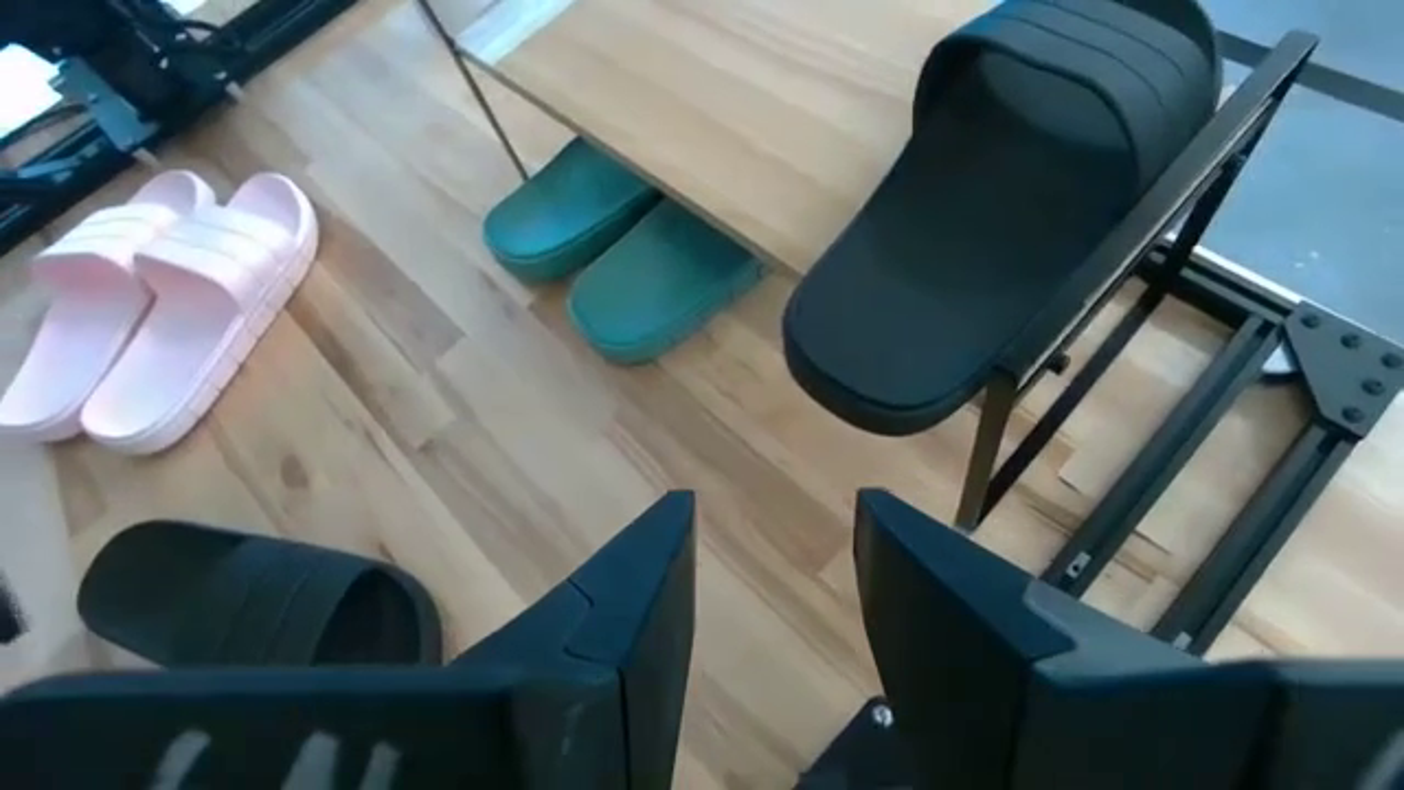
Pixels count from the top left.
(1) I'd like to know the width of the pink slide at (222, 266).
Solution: about 10.8 cm
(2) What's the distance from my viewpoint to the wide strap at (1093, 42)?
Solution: about 26.6 cm
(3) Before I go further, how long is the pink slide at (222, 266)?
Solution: about 24.8 cm
